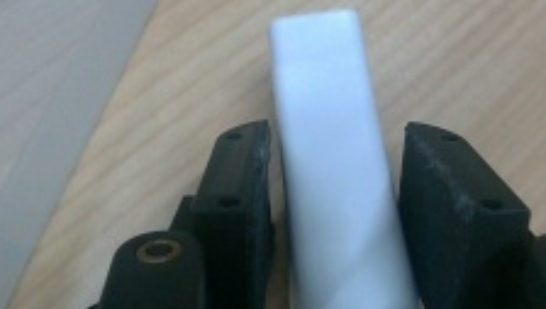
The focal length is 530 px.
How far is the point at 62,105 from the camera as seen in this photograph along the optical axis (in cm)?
13.1

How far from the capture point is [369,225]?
0.087 meters

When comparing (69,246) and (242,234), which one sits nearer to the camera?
(242,234)

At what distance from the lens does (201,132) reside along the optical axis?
0.125 metres

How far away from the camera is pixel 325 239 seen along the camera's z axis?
87 mm

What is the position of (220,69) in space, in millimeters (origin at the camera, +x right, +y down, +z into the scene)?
(-13, -21, 132)

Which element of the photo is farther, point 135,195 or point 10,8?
point 10,8

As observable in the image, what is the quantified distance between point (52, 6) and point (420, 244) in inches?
4.62

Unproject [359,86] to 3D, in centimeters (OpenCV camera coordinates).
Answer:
(1.7, -1.3, 10.0)

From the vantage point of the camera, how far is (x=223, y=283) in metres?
0.075

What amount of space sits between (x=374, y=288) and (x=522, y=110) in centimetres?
6.4

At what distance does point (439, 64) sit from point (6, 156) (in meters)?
0.106

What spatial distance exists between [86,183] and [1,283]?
2.7cm

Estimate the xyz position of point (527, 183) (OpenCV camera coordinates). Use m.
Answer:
(0.055, 0.006, 0.112)

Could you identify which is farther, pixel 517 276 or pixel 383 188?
pixel 383 188

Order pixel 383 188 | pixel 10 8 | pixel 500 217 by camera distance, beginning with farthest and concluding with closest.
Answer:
pixel 10 8 → pixel 383 188 → pixel 500 217

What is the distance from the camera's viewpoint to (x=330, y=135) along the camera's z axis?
9.7 cm

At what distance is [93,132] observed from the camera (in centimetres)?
12.7

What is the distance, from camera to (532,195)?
11.0 cm

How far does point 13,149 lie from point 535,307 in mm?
115

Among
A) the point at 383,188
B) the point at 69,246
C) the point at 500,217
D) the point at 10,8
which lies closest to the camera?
the point at 500,217

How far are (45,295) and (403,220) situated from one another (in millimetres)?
75

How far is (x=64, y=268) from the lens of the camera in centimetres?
11.4
